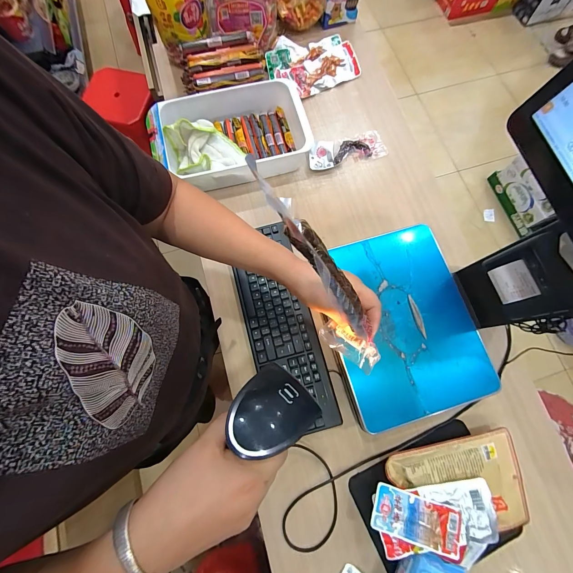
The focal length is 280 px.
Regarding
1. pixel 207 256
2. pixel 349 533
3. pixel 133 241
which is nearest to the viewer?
pixel 133 241

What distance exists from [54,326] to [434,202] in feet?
2.421

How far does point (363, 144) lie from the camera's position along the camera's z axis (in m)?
0.712

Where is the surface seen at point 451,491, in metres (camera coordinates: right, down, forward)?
(0.286, 0.355, 0.488)

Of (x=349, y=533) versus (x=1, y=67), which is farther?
(x=349, y=533)

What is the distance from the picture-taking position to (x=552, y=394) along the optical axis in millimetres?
1386

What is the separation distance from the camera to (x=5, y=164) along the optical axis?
0.180 meters

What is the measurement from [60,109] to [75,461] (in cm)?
26.1

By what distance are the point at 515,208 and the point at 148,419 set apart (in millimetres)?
2021

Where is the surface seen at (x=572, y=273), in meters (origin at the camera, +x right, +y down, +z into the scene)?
(0.378, -0.018, 0.372)

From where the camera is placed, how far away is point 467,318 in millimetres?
529

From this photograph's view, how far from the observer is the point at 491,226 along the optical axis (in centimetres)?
161.9

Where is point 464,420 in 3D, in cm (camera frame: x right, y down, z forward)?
(35.4, 26.5, 55.8)

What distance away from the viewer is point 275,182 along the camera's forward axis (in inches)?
27.14

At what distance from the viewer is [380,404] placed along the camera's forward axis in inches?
19.27

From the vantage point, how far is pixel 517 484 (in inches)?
20.32

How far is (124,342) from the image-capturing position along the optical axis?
0.232 m

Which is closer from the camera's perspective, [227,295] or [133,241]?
[133,241]

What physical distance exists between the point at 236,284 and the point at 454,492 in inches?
21.71

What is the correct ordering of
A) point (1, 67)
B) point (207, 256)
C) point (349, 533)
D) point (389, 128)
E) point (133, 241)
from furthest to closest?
point (389, 128) > point (349, 533) > point (207, 256) > point (133, 241) > point (1, 67)

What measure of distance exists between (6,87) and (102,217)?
9.2 cm

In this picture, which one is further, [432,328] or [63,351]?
[432,328]

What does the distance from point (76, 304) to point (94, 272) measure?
2.7cm
